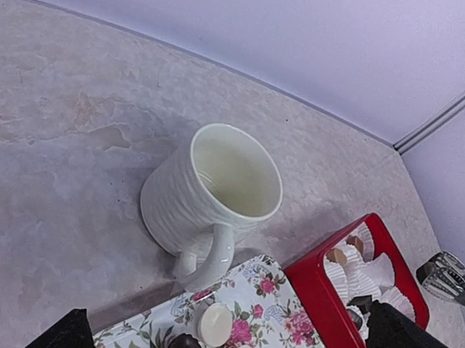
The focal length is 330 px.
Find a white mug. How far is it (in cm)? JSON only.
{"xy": [238, 187], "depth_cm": 30.0}
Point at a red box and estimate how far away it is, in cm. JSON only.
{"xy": [324, 307], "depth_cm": 28.8}
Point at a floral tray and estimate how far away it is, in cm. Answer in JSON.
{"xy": [271, 321], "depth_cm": 29.0}
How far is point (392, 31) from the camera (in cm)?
52.5
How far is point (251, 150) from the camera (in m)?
0.288
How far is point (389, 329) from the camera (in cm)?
7.8
